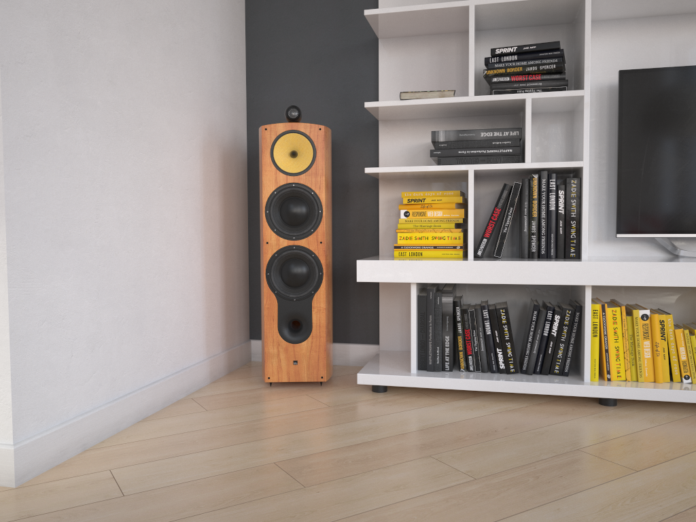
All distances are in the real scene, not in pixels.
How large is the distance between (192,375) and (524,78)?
1661 millimetres

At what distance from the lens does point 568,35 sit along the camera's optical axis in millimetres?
2419

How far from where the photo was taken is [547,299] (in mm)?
2488

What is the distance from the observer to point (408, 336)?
263 cm

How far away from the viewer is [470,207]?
225cm

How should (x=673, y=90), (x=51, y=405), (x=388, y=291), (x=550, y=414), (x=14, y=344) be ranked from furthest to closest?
(x=388, y=291)
(x=673, y=90)
(x=550, y=414)
(x=51, y=405)
(x=14, y=344)

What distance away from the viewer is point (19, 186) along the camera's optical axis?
1.46m

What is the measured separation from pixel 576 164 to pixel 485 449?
1.09 m

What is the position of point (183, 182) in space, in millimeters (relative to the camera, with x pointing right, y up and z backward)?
(-608, 290, -2224)

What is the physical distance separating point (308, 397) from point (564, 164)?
4.11ft

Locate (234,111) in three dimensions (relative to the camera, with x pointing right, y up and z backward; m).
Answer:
(-0.50, 0.66, -2.66)

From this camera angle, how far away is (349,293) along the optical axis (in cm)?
271

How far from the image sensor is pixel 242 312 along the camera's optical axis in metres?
2.76

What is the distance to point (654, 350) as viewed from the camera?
2064 millimetres

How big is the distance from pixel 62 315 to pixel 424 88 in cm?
169

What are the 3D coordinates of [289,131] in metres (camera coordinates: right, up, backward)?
(-0.22, 0.49, -2.28)

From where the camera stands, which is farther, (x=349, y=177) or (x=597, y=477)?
(x=349, y=177)

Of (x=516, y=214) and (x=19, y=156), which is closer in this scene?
(x=19, y=156)

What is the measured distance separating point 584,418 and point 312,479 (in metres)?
0.97

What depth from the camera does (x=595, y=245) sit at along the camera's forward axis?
7.99 ft

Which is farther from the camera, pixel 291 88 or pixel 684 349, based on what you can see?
pixel 291 88

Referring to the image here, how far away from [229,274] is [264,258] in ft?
1.25

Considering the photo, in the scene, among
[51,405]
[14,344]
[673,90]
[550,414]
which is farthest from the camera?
[673,90]
